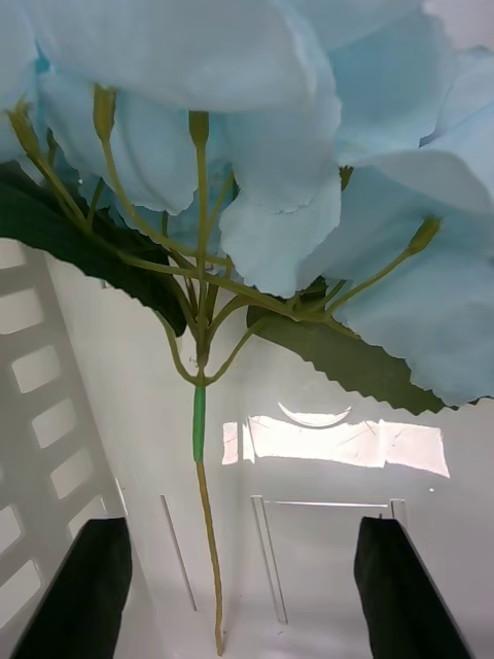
Estimate depth: the surface at (x=401, y=447). (Unit: mm)
156
The surface at (x=284, y=491): less than 240 millimeters from camera? Yes or no?
yes
What depth would a depth sensor at the camera report for the surface at (x=235, y=473) (mm)?
182
Let me know the depth of the surface at (x=351, y=597). (Unit: mm)
182
Distance of the surface at (x=469, y=514) from the lens (mm)?
155
How far is the surface at (x=288, y=418) from where the picture was taken (mm)?
167
Say the depth of the surface at (x=20, y=521). (Unit: mm)
156
Taking depth into account, what's the distance between the surface at (x=284, y=491) and the surface at (x=235, y=473) (mm)?
23
